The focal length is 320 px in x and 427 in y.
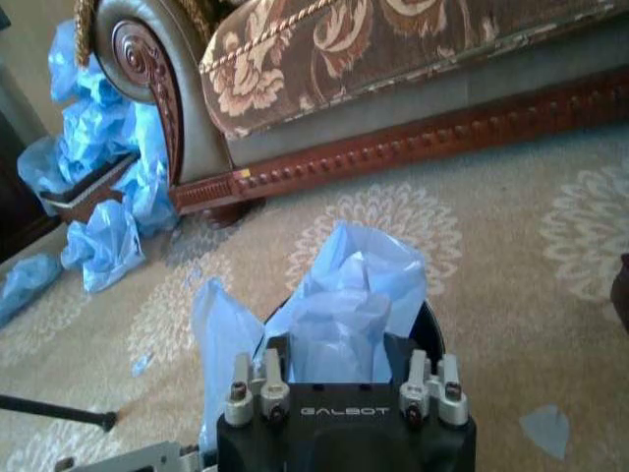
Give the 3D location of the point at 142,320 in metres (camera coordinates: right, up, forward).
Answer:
(-0.516, -0.173, 0.934)

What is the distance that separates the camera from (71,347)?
948mm

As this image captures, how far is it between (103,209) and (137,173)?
0.155m

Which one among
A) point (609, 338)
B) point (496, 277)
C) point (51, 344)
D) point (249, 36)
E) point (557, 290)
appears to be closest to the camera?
point (609, 338)

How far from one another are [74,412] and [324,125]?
775mm

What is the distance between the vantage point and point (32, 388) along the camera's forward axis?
879mm

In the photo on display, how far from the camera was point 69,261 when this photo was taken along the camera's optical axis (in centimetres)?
119.7

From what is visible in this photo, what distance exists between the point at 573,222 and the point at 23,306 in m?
1.753

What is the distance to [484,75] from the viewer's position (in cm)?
73.5

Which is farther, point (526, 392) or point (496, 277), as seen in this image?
point (496, 277)

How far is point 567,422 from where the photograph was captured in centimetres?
45.9

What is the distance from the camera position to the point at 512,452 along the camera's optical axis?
1.507ft

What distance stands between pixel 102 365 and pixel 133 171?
0.646 metres

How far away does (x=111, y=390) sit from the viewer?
30.66 inches

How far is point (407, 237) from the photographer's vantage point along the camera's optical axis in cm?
80.2

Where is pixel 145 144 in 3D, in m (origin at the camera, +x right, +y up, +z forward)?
(-0.601, 0.256, 1.112)

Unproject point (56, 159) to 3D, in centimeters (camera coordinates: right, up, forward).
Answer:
(-110.5, 25.9, 134.1)

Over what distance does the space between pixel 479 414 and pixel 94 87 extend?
4.994 ft

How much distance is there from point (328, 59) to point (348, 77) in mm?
53

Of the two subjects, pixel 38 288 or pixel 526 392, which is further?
pixel 38 288

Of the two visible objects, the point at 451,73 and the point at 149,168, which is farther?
the point at 149,168

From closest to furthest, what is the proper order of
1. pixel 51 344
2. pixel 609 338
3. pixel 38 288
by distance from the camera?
pixel 609 338 → pixel 51 344 → pixel 38 288

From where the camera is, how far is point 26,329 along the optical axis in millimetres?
1095
